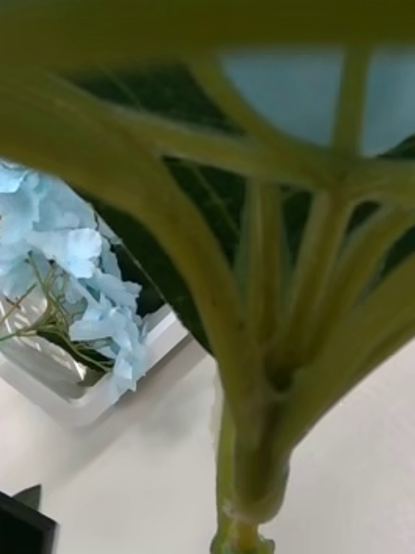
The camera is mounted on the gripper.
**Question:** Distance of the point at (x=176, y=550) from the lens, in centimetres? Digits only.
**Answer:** 43.1

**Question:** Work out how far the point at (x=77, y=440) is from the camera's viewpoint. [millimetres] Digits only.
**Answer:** 569

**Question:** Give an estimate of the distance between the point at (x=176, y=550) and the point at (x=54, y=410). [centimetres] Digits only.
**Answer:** 16.6

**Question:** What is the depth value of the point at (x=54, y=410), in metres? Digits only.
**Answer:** 0.523

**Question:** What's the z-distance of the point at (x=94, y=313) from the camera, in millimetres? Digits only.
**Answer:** 478

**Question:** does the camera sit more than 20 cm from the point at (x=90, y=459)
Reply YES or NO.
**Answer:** YES

